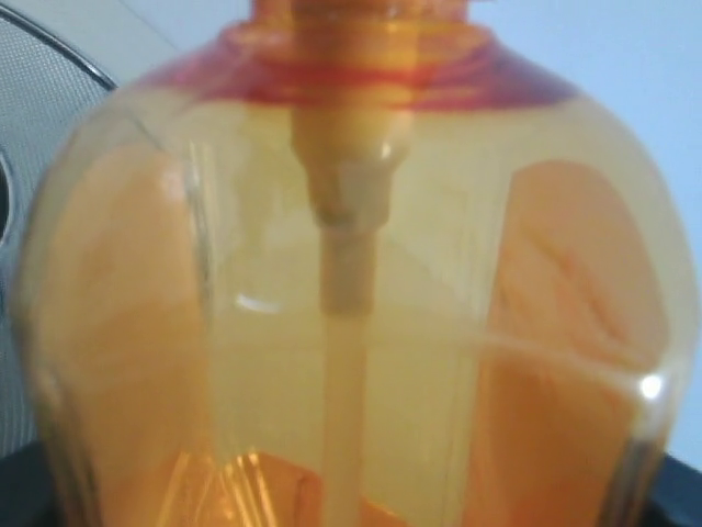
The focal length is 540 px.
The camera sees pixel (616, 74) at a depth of thirty-nine centimetres.
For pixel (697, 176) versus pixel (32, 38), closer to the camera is pixel (32, 38).
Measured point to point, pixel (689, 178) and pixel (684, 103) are six centimetres apart.
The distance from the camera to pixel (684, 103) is thirty-nine centimetres.
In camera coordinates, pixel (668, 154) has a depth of forty centimetres.
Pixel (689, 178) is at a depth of forty-one centimetres.
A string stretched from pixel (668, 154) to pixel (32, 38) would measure forty-one centimetres.
